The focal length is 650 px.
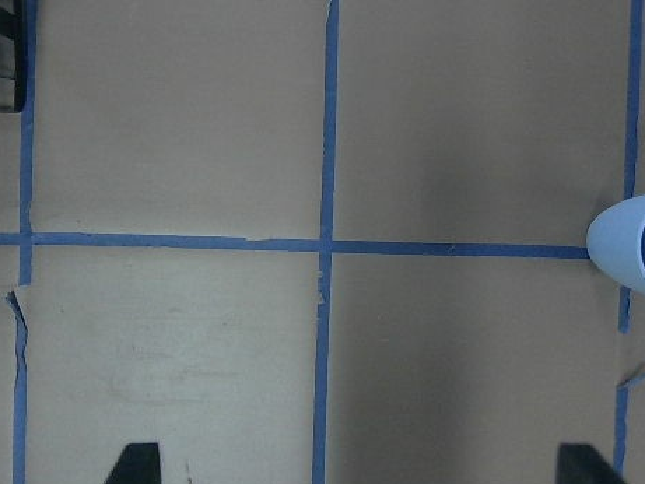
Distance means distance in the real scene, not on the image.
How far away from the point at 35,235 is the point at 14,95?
11.3cm

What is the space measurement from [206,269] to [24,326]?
0.154 metres

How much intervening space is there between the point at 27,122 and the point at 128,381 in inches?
8.79

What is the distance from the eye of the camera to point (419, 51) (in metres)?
0.514

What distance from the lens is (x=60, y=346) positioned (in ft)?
1.702

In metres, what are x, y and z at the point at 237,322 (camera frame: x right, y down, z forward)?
(-0.069, 0.065, 0.521)

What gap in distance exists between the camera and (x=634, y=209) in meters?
0.448

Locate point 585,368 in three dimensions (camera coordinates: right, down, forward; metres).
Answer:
(0.211, 0.101, 0.527)

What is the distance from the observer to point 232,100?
1.683 feet

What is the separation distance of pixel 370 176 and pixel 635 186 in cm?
21.3

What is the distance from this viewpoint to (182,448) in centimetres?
52.4

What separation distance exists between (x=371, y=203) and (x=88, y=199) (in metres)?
0.227

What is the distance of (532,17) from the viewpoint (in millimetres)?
515

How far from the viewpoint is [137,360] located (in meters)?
0.521

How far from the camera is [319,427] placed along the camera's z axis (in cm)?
52.5

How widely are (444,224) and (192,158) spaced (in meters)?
0.208

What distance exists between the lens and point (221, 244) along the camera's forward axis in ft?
1.698

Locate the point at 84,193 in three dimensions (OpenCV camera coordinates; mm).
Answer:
(-191, -39, 514)
